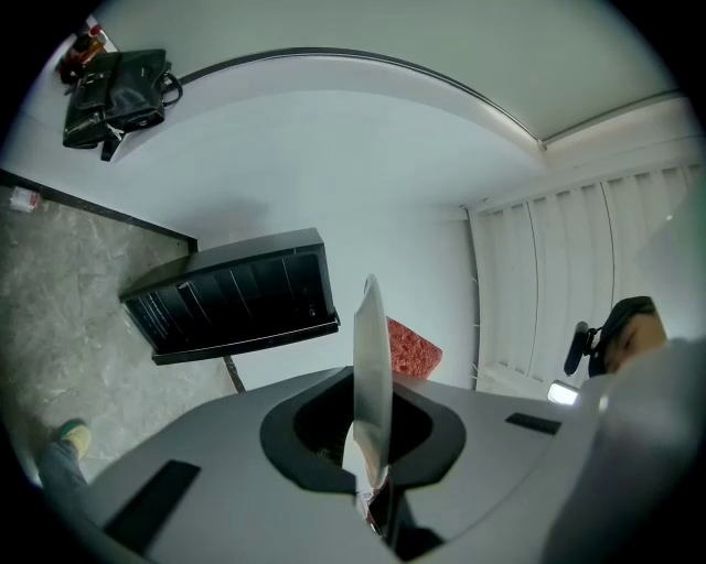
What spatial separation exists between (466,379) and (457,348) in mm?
559

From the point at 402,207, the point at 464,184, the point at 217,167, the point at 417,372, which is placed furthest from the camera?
the point at 402,207

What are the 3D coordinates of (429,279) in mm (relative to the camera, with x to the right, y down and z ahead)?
(734, -24, 1583)

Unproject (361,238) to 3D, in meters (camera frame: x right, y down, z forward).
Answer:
(0.043, -0.372, 1.398)

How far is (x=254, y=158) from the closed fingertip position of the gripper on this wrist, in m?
0.78

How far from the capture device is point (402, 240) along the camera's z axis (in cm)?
149.2

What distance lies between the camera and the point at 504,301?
1.50 metres

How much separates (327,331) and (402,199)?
1.17m

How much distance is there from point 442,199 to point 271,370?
2.20 metres

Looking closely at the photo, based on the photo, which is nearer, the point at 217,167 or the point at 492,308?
the point at 217,167

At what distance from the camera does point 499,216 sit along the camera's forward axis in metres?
1.41

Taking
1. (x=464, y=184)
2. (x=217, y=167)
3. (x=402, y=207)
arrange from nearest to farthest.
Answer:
1. (x=217, y=167)
2. (x=464, y=184)
3. (x=402, y=207)

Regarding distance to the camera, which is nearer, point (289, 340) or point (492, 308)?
point (289, 340)

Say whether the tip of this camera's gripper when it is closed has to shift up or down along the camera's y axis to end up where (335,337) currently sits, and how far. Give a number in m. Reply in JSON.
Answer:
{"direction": "down", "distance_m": 0.432}

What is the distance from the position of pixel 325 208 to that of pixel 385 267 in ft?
2.32

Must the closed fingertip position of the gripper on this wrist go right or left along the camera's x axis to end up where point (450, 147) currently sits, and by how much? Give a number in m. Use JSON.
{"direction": "right", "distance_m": 0.450}

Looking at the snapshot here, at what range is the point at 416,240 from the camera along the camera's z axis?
5.018 ft

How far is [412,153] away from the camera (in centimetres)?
66.7

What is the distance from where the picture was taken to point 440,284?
1.62 meters

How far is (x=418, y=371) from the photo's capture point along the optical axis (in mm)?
117

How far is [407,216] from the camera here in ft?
4.88

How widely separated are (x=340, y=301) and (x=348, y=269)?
278 millimetres

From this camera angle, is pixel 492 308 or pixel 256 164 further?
pixel 492 308

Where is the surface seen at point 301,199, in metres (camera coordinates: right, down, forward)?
(-0.345, -0.518, 0.961)

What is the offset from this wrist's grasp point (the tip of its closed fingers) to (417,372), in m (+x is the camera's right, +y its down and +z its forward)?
(0.040, 0.019, 0.007)

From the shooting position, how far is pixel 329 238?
1333 millimetres

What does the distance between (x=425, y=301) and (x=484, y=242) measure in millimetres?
980
